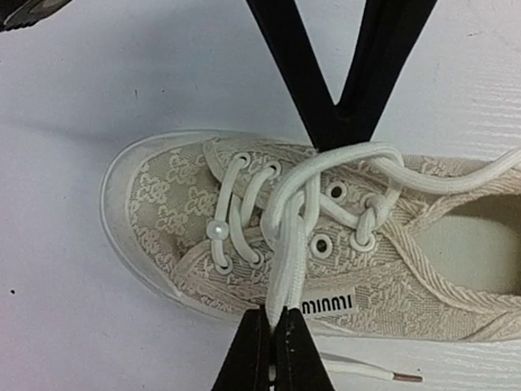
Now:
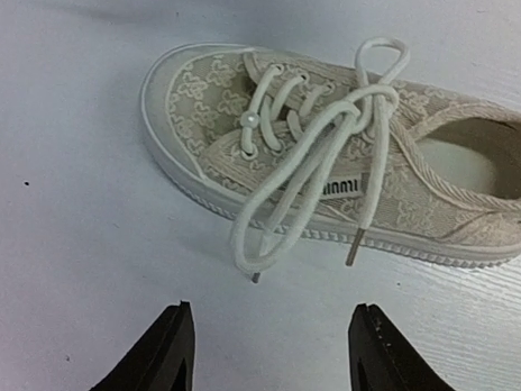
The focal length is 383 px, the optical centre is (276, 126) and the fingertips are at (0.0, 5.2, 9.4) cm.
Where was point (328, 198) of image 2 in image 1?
[320, 316]
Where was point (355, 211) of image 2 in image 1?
[354, 324]
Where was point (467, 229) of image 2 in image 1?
[489, 329]
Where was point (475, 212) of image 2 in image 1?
[497, 313]
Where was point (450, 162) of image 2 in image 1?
[464, 244]
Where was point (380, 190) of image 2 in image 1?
[380, 304]
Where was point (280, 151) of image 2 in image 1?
[257, 262]
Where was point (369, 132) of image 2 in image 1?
[359, 238]
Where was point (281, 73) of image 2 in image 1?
[247, 165]
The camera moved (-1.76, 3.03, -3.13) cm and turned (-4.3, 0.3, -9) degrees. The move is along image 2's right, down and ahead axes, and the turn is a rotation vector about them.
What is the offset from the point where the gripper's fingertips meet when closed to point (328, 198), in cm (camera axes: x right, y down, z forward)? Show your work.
Match in image 1: (320, 316)
Lens distortion: too large to triangulate
Depth by eye ≈ 16.5 cm
Right of the camera = (x - centre x) * depth / focal length = (328 - 276) * 16.5 / 383 = 2.2 cm
Down from the camera = (y - centre y) * depth / focal length = (198 - 126) * 16.5 / 383 = 3.1 cm
Offset = (right, down, depth) - fingertips = (2.2, 3.1, 16.5) - (0.0, 5.2, 9.4) = (2.2, -2.1, 7.1) cm
If I closed now, would that point be between the fingertips? no
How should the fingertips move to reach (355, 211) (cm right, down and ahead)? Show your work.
Match in image 1: (354, 324)
Lens distortion: too large to triangulate
Depth by eye ≈ 16.4 cm
Right of the camera = (x - centre x) * depth / focal length = (355 - 276) * 16.4 / 383 = 3.4 cm
Down from the camera = (y - centre y) * depth / focal length = (211 - 126) * 16.4 / 383 = 3.6 cm
Offset = (right, down, depth) - fingertips = (3.4, 3.6, 16.4) - (0.0, 5.2, 9.4) = (3.4, -1.6, 7.0) cm
If I closed now, would that point be between the fingertips? no
